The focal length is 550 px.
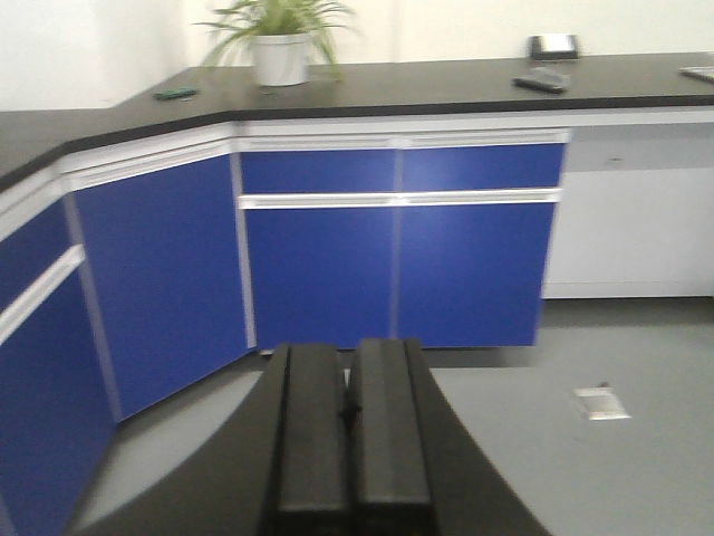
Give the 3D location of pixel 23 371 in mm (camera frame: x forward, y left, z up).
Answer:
(921, 531, -212)

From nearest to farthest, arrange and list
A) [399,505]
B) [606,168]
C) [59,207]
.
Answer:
[399,505], [59,207], [606,168]

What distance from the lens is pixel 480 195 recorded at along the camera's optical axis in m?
1.351

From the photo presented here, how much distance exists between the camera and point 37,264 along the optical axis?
3.187 feet

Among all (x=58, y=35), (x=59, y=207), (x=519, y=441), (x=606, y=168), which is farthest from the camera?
(x=606, y=168)

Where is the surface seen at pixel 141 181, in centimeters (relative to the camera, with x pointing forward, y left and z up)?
(116.3, 42.6, 13.1)

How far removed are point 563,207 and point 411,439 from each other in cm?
178.9

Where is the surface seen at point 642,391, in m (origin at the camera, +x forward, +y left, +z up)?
(1.476, -0.794, -0.394)

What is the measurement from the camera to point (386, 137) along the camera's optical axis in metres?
1.290

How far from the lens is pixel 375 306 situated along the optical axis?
1.481m

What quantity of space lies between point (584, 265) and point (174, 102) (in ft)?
4.465

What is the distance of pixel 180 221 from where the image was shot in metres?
1.261

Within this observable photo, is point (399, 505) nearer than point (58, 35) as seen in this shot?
Yes

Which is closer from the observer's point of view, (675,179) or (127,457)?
(127,457)

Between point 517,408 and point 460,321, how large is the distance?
0.260 metres

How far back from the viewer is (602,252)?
1804 mm

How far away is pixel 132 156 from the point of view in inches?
44.71

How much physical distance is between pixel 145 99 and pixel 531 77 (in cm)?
96.1

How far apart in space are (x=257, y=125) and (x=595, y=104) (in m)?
0.761

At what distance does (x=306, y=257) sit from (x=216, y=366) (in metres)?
0.384

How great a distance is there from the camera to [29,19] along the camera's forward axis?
3.904 ft

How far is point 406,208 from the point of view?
1.365 metres

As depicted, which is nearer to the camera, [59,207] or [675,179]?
[59,207]
